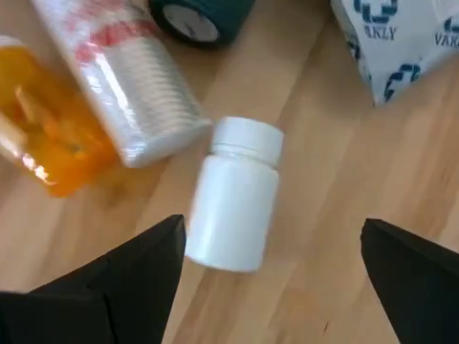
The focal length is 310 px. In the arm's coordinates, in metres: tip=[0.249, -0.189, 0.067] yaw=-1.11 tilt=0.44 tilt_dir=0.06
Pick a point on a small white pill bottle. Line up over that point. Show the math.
Small white pill bottle: pixel (234, 206)
Going straight down, the gripper lands at: (252, 219)
Gap right in the picture ≈ -0.009 m
Gap up in the picture ≈ 0.005 m
Picture right, in the arm's axes = (cos(yaw), sin(yaw)) = (cos(-1.11), sin(-1.11)) = (0.445, -0.896)
Picture up, in the arm's axes = (-sin(yaw), cos(yaw)) = (0.896, 0.445)
Move = gap right · picture right + gap up · picture up = -0.009 · (0.445, -0.896) + 0.005 · (0.896, 0.445) = (0.000, 0.010) m
New position = tip + move = (0.249, -0.189) + (0.000, 0.010) = (0.249, -0.179) m
Length of the move = √(0.000² + 0.010²) = 0.010 m
Lined up before the move (within 0.02 m)? 0.010 < 0.02, so yes
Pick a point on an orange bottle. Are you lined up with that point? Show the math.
Orange bottle: pixel (32, 114)
Going straight down, the gripper lands at: (252, 219)
Gap right in the picture ≈ -0.101 m
Gap up in the picture ≈ 0.049 m
Picture right, in the arm's axes = (cos(yaw), sin(yaw)) = (cos(-1.11), sin(-1.11)) = (0.445, -0.896)
Picture up, in the arm's axes = (-sin(yaw), cos(yaw)) = (0.896, 0.445)
Move = gap right · picture right + gap up · picture up = -0.101 · (0.445, -0.896) + 0.049 · (0.896, 0.445) = (-0.001, 0.112) m
New position = tip + move = (0.249, -0.189) + (-0.001, 0.112) = (0.248, -0.077) m
Length of the move = √((-0.001)² + 0.112²) = 0.112 m
Lined up (within 0.02 m)? 0.112 ≥ 0.02, so no
